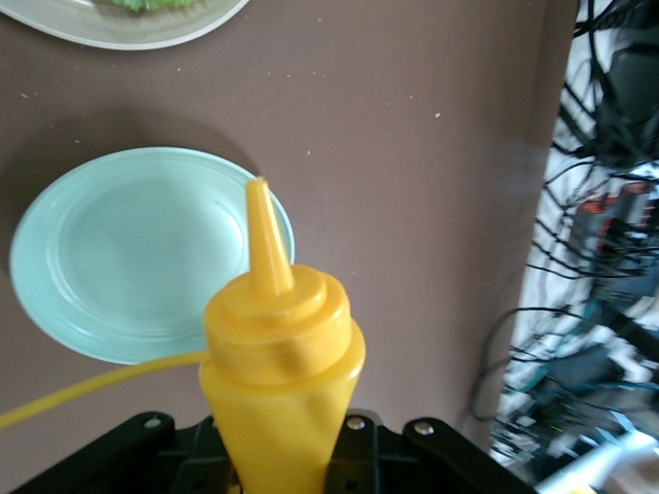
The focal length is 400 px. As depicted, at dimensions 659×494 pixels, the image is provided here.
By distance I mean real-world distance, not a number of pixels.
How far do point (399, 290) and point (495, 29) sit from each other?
0.28m

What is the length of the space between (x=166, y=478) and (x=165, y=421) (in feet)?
0.05

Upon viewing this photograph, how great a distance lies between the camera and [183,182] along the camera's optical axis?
29.6 cm

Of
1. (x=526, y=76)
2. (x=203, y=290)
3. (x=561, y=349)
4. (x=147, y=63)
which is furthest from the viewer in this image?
(x=561, y=349)

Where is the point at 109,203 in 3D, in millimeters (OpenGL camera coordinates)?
(-159, 33, -283)

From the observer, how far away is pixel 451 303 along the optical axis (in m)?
0.53

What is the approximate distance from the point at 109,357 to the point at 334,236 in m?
0.22

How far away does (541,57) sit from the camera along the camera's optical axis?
375 mm

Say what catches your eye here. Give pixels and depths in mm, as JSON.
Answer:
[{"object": "mint-green plate", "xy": [114, 258], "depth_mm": 308}, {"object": "bottle", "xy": [280, 359], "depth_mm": 91}]

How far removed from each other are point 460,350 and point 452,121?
362 mm

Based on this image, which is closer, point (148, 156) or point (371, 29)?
point (148, 156)

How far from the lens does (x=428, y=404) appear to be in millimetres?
651

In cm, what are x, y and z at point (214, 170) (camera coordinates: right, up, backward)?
(-8.7, 5.8, -29.4)

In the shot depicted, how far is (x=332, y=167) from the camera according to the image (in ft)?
1.14

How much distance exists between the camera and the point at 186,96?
273 mm

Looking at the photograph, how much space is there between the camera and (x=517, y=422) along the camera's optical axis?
0.76m

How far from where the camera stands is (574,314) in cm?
61.9
